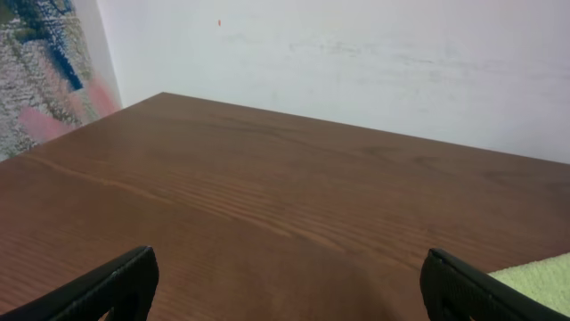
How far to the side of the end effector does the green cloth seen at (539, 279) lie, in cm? Right: 26.3 cm.
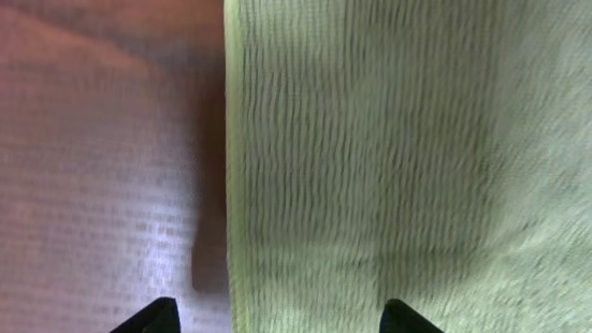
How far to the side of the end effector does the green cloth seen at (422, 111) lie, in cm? Right: 4.1 cm.
